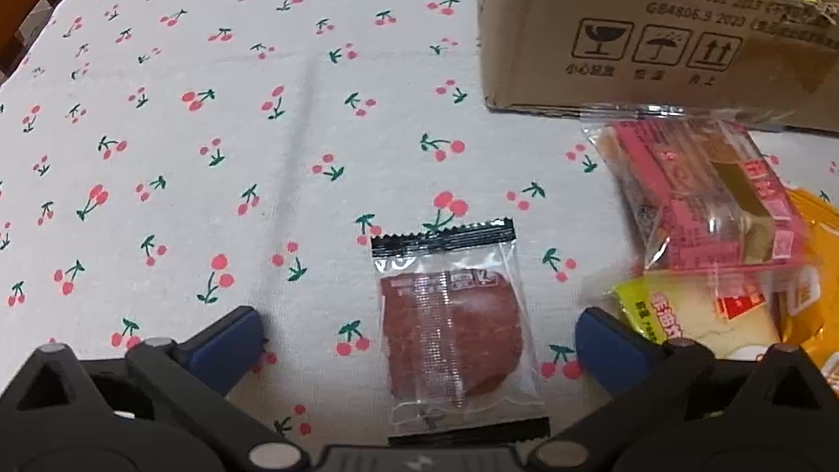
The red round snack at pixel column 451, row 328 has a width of 3.9 cm.
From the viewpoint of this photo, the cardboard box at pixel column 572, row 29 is 15.6 cm away.
